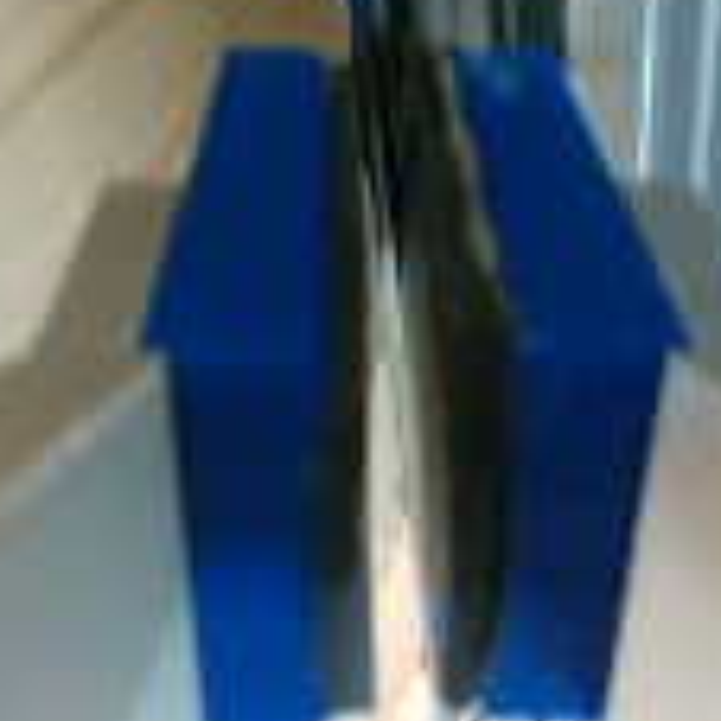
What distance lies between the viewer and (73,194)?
0.498 ft

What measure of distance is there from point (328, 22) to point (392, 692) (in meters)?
0.200

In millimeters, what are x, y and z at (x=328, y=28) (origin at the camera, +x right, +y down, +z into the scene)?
(-8, -62, 199)

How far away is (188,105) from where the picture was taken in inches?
6.64

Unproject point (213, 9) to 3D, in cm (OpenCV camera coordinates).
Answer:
(-3.1, -5.6, 16.9)

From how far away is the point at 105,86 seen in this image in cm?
15.2

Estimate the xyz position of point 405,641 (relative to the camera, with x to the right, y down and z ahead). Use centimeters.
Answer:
(1.8, 8.3, 31.3)

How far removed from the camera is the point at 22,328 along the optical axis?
14.9cm

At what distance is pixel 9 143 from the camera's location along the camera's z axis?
0.459 feet

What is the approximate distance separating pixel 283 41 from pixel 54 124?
0.203ft

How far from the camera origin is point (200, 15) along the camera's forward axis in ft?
0.547

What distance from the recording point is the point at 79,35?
0.146 metres

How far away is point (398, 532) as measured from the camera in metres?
0.290

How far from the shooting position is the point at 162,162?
0.547 ft
